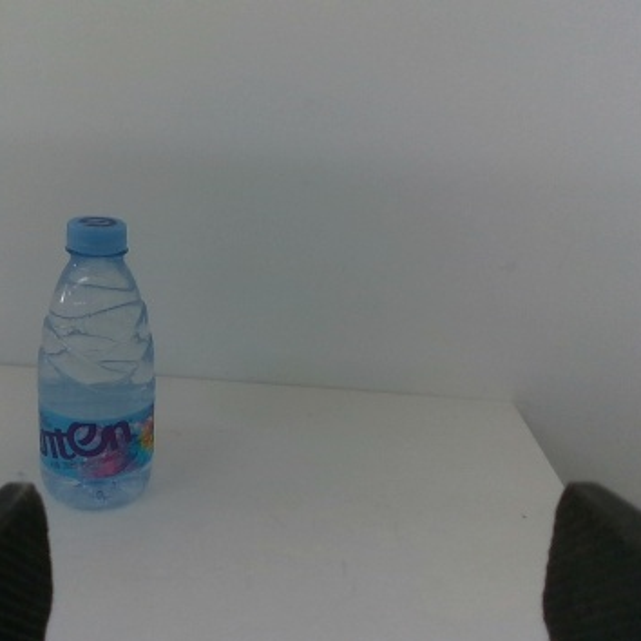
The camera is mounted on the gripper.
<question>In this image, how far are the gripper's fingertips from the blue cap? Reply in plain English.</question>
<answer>The blue cap is 13.2 inches away.</answer>
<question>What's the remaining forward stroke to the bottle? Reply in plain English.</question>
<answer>About 12.1 inches.</answer>
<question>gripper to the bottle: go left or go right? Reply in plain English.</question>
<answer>That's left.</answer>
